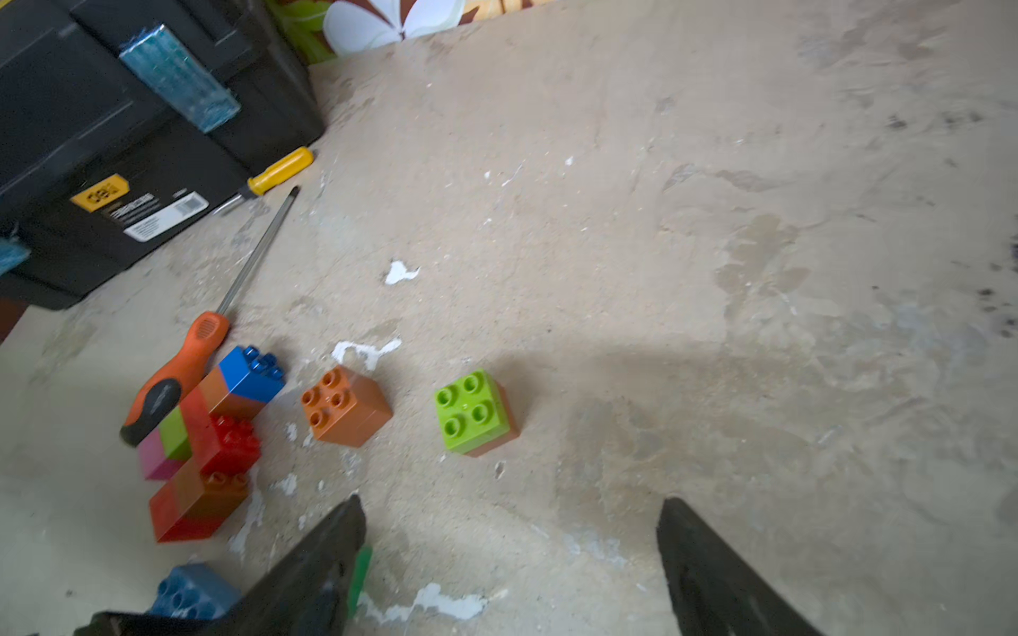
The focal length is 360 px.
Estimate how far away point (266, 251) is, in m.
0.362
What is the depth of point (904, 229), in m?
0.199
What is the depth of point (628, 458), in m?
0.194
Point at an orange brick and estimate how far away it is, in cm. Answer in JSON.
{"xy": [343, 404], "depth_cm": 21.1}
